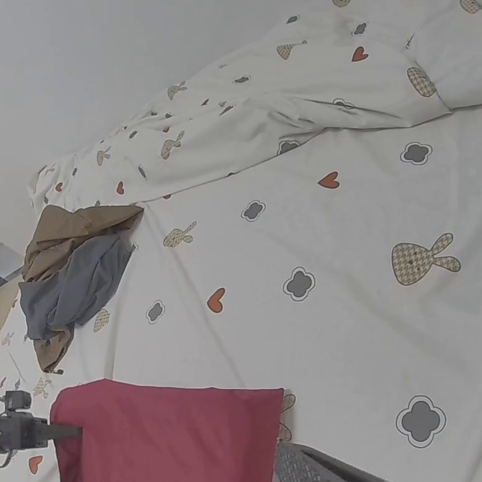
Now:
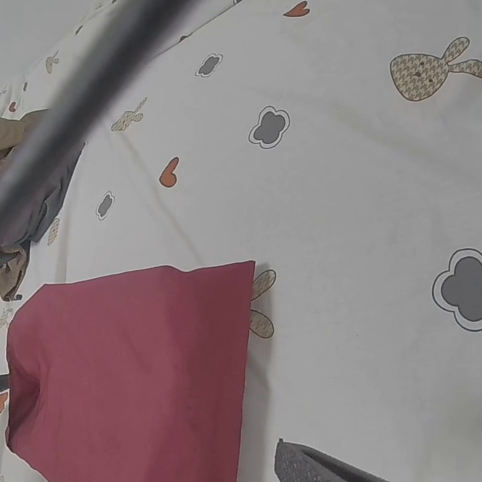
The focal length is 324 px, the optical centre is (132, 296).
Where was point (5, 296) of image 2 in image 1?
[45, 368]
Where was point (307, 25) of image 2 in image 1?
[336, 197]
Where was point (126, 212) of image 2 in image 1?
[174, 322]
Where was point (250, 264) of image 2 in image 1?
[281, 391]
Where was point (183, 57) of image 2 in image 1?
[230, 193]
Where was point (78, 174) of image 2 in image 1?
[127, 275]
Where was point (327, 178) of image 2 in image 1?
[337, 334]
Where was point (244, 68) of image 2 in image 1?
[283, 224]
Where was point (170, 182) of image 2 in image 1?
[217, 308]
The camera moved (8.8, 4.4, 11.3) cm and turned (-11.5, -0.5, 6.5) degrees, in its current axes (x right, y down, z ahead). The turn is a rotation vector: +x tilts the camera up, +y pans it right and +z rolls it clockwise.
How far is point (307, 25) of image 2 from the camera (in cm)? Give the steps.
Match in image 1: (336, 197)
Lens distortion: too large to triangulate
Depth by eye ≈ 27.1 cm
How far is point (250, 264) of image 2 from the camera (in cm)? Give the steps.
Match in image 1: (281, 391)
Lens distortion: too large to triangulate
Depth by eye ≈ 25.1 cm
